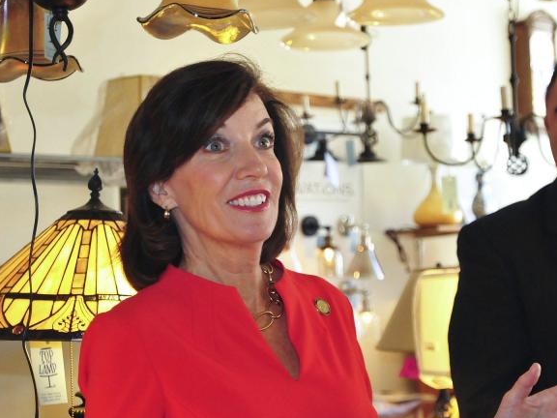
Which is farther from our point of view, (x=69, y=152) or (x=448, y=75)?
(x=448, y=75)

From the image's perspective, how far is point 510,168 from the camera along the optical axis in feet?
12.0

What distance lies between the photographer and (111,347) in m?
1.50

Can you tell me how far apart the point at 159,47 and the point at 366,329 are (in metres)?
1.93

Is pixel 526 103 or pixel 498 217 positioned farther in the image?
pixel 526 103

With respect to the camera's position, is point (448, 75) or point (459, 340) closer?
point (459, 340)

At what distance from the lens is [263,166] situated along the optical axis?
1.65 meters

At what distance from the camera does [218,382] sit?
4.97ft

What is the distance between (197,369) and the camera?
59.9 inches

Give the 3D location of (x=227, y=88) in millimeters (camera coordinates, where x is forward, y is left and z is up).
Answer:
(1665, 85, 201)

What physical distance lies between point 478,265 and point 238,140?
0.80 meters

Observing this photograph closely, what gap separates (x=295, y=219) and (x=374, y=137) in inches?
129

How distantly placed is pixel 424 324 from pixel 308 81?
2528 millimetres

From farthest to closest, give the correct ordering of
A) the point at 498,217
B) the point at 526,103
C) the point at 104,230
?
the point at 526,103 → the point at 498,217 → the point at 104,230

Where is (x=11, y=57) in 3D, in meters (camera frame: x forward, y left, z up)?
(1.93, 0.52, 0.29)

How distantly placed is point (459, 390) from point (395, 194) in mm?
3729

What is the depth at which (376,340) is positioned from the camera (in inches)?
219

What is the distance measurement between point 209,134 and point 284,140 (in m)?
0.25

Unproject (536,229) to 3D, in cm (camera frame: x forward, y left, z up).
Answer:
(226, -58, -5)

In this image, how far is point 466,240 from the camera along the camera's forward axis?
2.27 metres

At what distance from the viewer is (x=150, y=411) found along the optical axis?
1.45 meters

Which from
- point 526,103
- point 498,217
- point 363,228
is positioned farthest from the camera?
point 526,103

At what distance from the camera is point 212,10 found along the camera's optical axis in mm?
1754
